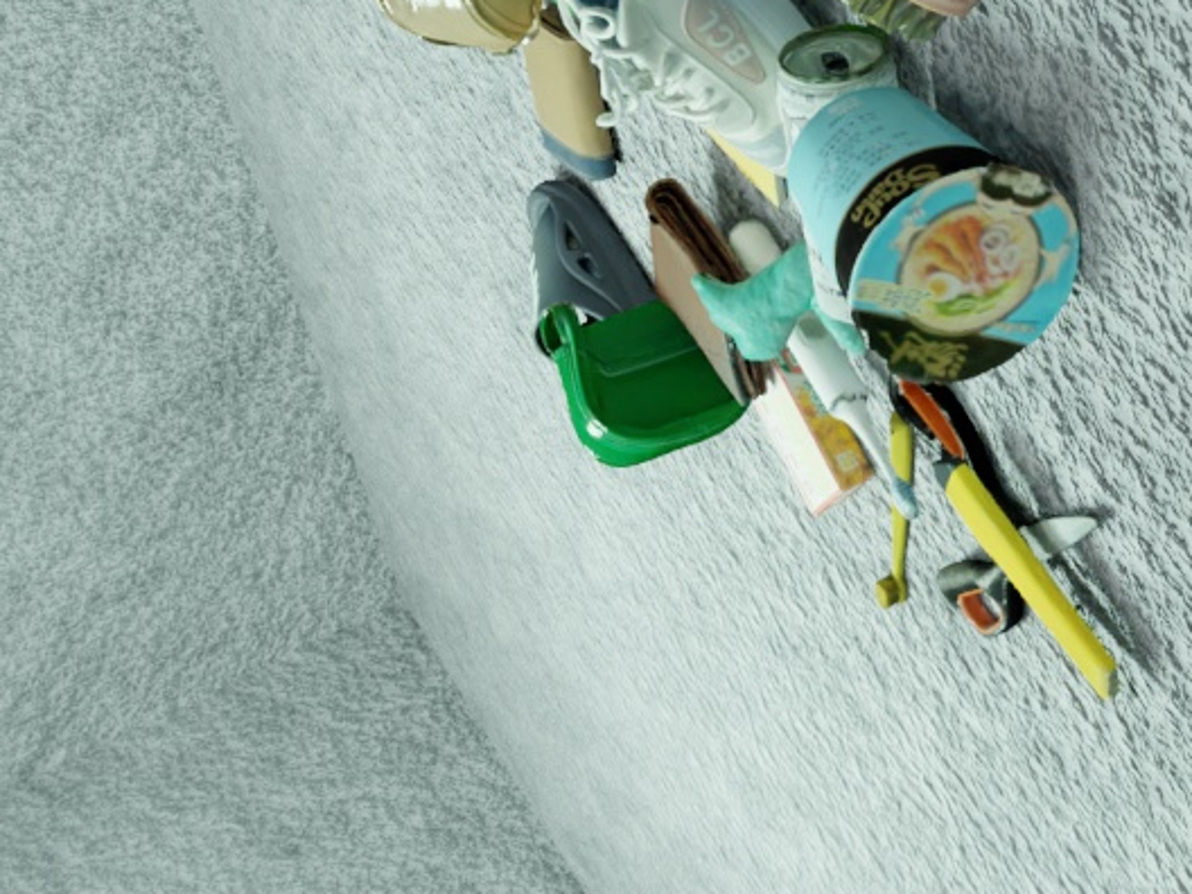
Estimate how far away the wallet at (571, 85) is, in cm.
147.2
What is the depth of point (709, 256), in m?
1.272
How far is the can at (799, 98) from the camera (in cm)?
103.3
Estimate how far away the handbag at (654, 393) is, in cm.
137.3
